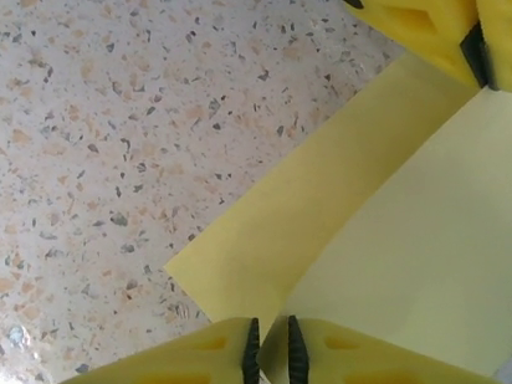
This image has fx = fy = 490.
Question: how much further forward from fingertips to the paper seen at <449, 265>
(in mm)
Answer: 49 mm

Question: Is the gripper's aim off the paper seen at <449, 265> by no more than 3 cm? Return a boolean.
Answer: false

